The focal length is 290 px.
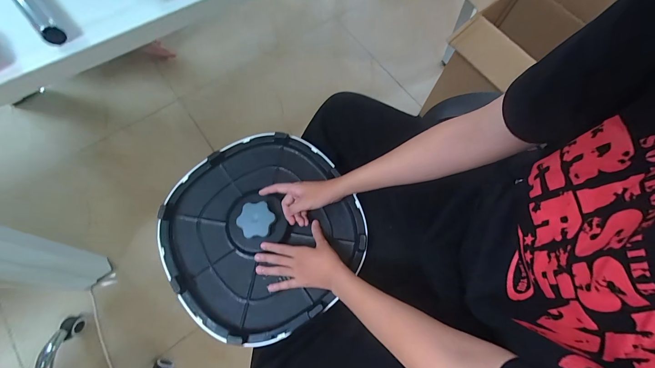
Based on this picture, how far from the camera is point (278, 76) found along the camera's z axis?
4.152 feet

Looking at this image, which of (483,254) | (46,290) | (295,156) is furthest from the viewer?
(46,290)

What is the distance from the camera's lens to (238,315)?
1.823ft

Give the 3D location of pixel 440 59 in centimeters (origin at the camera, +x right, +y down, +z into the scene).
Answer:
(51.6, -56.7, 132.0)

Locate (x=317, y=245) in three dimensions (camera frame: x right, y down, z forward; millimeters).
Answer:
(-20, 122, 576)

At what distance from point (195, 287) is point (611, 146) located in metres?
0.644

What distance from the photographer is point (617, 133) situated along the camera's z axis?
0.772 feet

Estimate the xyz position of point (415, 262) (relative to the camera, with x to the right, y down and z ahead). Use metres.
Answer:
(0.162, 0.145, 0.534)

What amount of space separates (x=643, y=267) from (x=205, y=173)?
658 millimetres

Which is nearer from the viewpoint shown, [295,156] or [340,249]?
[340,249]

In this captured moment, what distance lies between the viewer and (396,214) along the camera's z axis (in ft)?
1.882

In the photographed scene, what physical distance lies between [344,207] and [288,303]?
221 millimetres

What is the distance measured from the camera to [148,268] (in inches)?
40.54

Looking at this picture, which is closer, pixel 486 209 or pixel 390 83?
pixel 486 209

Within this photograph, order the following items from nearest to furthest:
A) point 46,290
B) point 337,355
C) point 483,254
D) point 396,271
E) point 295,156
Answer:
point 483,254
point 337,355
point 396,271
point 295,156
point 46,290

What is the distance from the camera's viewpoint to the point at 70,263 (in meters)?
0.817

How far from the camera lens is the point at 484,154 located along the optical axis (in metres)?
0.416

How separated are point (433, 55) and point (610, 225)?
1.277 metres

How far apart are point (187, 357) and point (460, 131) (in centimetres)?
100.6

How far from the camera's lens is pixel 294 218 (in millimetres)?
595

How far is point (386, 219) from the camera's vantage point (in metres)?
0.581

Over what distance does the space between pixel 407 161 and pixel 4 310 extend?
1390 mm

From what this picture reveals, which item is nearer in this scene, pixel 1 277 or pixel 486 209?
pixel 486 209
